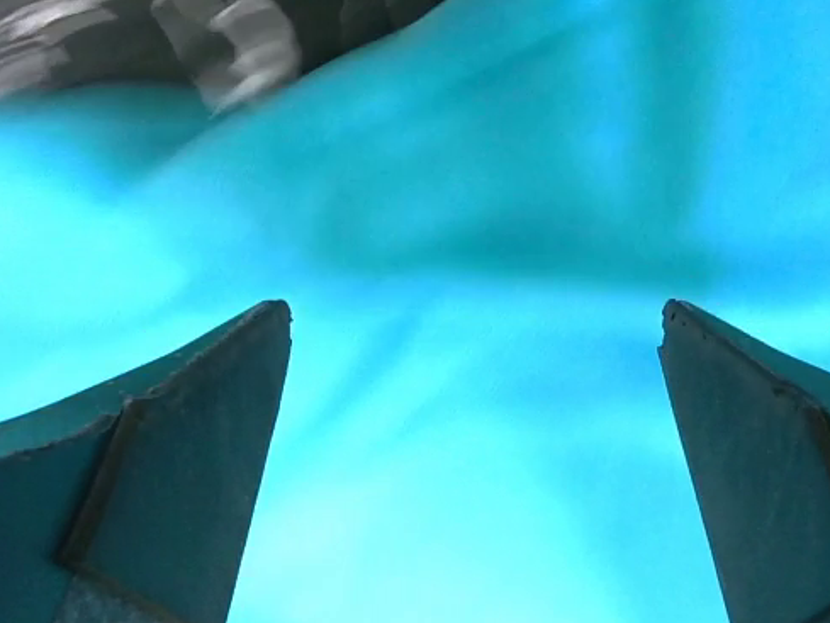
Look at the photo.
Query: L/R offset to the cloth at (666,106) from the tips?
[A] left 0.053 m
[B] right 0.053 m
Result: [B]
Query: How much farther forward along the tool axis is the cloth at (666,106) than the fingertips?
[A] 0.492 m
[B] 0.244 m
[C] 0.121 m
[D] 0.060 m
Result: [D]
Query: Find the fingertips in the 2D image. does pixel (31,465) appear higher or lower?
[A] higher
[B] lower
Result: [B]
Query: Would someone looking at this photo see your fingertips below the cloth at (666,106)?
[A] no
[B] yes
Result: [B]
